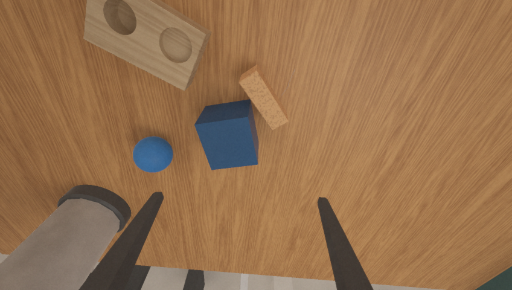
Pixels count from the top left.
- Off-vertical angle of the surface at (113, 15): 0 degrees
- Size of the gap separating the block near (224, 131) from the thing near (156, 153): 47 mm
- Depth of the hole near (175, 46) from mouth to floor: 7 mm
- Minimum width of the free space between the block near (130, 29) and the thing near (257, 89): 38 mm
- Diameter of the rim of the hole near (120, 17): 24 mm
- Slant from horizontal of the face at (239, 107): 90 degrees
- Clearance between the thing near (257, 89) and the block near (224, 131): 6 mm
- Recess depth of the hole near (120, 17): 18 mm
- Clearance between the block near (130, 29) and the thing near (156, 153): 67 mm
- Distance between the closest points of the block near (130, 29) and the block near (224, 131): 25 mm
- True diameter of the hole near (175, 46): 26 mm
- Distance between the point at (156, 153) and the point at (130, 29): 112 mm
